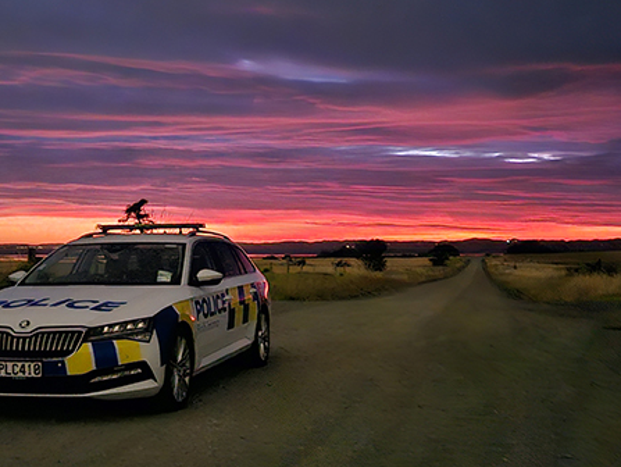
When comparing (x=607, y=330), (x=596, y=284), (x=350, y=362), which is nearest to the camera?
(x=350, y=362)

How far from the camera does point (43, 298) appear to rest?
745 centimetres

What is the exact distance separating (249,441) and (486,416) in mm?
2360

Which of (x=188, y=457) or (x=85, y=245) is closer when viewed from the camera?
(x=188, y=457)

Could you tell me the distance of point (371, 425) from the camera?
269 inches

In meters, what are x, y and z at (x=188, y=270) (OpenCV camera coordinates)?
(-1.30, 0.39, 8.40)

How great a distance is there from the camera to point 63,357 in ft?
22.0

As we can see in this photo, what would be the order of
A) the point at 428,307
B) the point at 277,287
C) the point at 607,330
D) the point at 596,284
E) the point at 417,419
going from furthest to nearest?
the point at 596,284
the point at 277,287
the point at 428,307
the point at 607,330
the point at 417,419

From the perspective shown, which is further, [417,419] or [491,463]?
[417,419]

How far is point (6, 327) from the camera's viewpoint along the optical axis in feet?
22.4

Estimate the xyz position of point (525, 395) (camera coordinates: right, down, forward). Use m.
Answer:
(2.27, 1.71, 8.40)

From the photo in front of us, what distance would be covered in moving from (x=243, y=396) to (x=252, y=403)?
389 millimetres

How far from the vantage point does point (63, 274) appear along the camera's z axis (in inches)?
345

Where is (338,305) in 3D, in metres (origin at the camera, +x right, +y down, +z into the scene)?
(0.77, 2.00, 22.16)

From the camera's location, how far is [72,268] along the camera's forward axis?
8.85m

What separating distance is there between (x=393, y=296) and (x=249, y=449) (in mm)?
22146

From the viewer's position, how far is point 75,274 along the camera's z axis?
28.6ft

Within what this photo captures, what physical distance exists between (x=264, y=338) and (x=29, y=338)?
13.5ft

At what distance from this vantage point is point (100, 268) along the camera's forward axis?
8.92 metres

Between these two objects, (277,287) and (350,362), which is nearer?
(350,362)

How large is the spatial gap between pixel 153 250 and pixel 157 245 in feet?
0.33

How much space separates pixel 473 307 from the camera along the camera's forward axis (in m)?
22.2

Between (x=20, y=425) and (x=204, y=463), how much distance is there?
208cm
